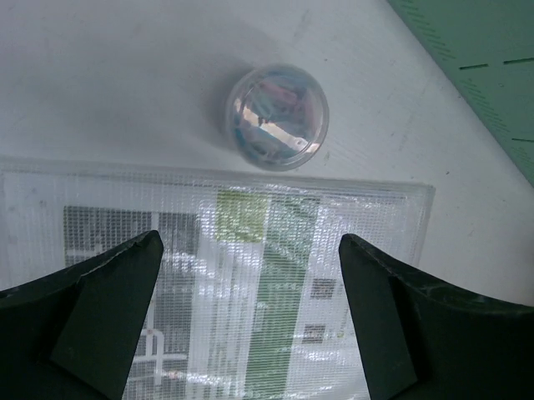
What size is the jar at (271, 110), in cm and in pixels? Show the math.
Actual span ≈ 6.2 cm
Opposite edges: (240, 79), (315, 153)
Span in the image = √((315 − 240)² + (153 − 79)²) = 105 px
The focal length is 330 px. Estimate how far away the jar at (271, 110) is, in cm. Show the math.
Depth = focal length × actual span ÷ span in the image = 330 × 6.2 ÷ 105 = 19.5 cm
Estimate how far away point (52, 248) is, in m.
0.227
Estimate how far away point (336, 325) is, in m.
0.295
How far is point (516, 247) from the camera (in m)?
0.320
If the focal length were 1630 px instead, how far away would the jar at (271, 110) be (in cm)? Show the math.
Depth = focal length × actual span ÷ span in the image = 1630 × 6.2 ÷ 105 = 96.2 cm
